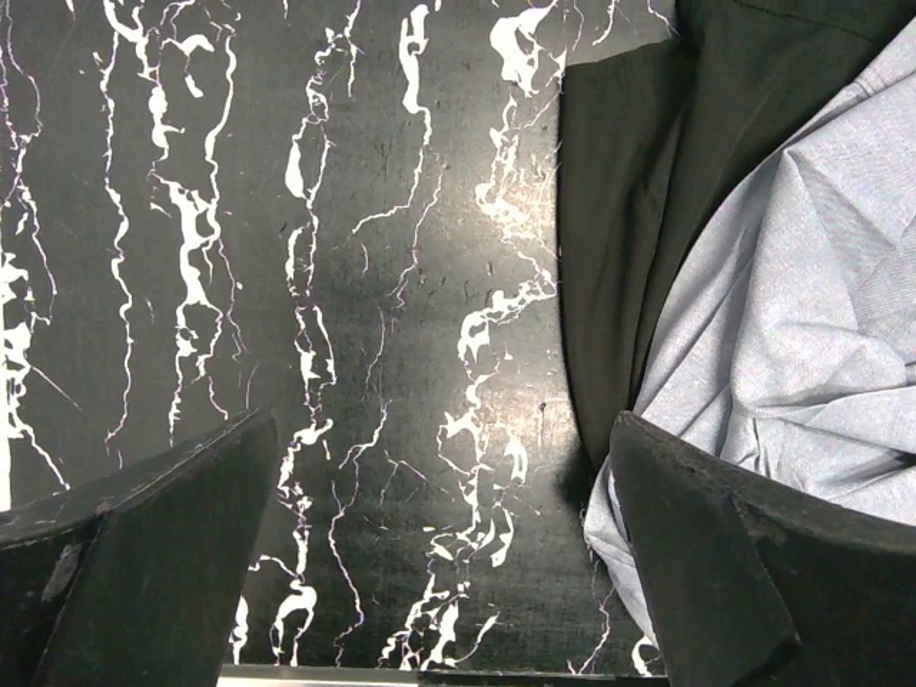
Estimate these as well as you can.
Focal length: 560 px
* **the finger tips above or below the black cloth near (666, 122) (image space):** below
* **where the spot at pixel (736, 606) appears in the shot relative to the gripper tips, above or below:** below
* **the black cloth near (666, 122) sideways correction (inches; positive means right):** 4.3
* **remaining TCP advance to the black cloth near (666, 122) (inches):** 7.3
